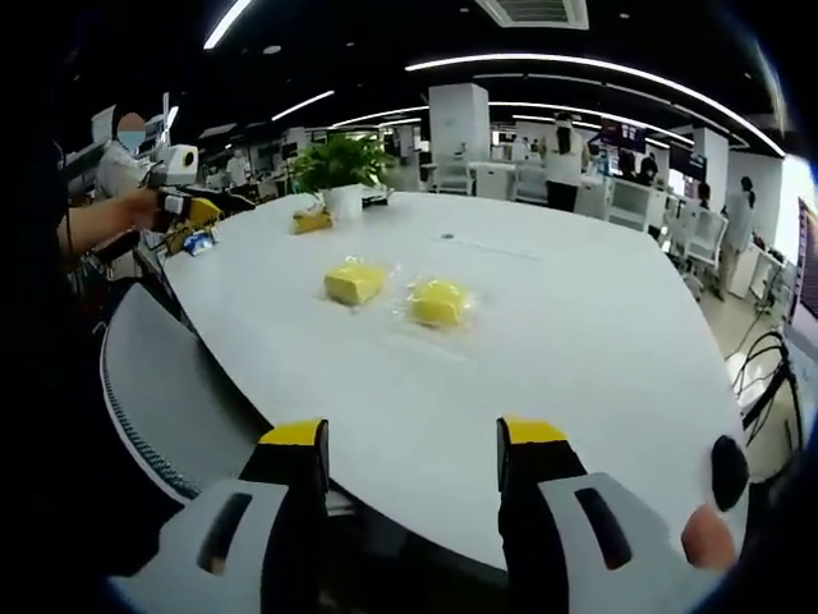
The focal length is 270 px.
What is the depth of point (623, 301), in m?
0.399
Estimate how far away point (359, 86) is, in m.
4.090
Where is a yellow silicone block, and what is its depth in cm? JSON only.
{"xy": [353, 282], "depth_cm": 43.3}
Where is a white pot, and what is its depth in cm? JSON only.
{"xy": [345, 201], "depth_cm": 88.8}
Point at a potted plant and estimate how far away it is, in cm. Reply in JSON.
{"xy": [334, 169], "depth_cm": 79.8}
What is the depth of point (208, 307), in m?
0.479
